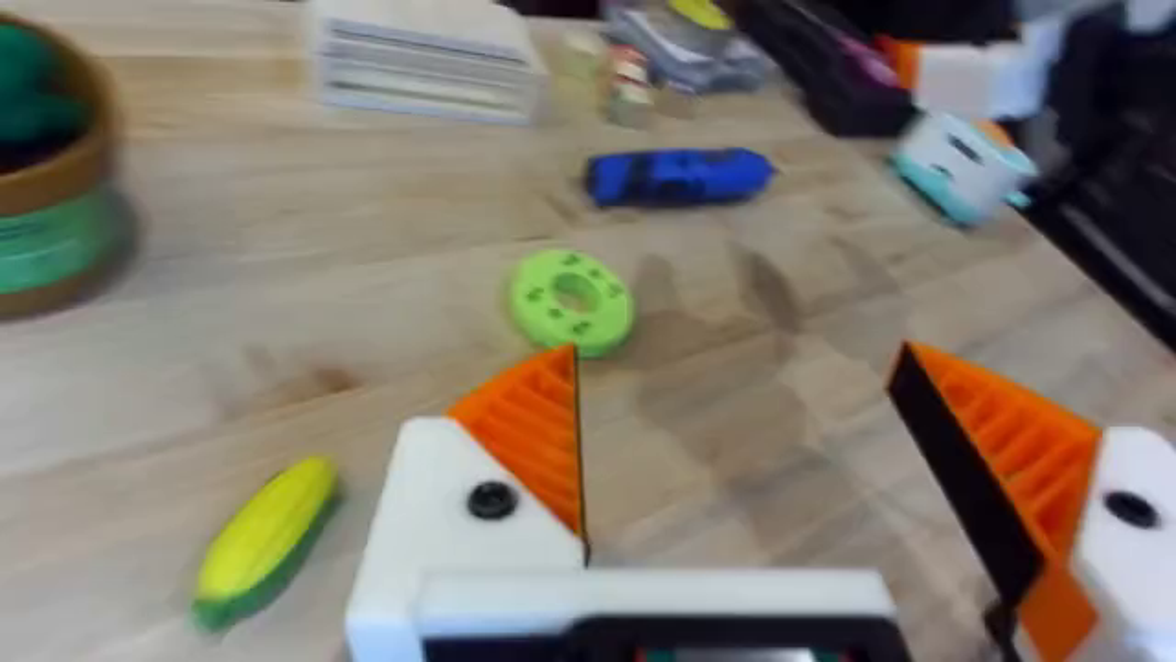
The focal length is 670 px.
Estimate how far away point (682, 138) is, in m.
0.70
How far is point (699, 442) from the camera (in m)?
0.45
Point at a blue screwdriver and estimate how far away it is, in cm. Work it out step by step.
Position in the image: (664, 177)
Endpoints: (679, 149), (680, 204)
Size in the image = √((680 − 679)² + (204 − 149)²) = 55 px
Physical size ≈ 4.8 cm
Depth = focal length × physical size ÷ size in the image = 670 × 4.8 ÷ 55 = 58.5 cm
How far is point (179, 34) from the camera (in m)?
0.52
